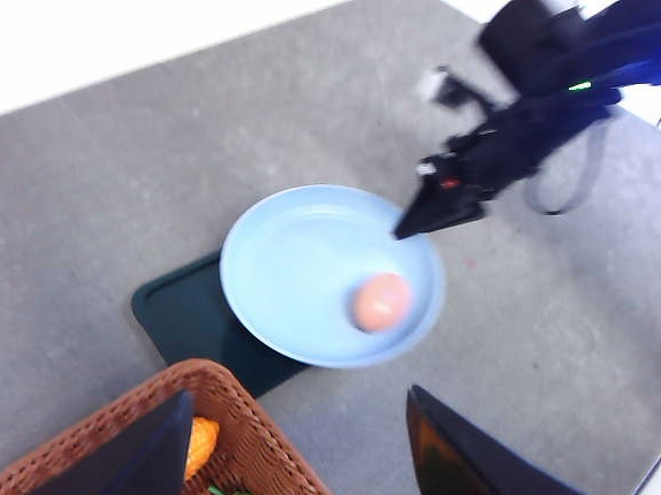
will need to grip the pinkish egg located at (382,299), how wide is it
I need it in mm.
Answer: 67 mm
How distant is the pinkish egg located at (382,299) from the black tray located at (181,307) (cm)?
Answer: 20.4 cm
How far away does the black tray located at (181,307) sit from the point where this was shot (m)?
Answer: 0.535 m
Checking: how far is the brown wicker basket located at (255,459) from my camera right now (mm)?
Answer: 413 mm
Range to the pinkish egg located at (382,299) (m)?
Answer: 0.503 m
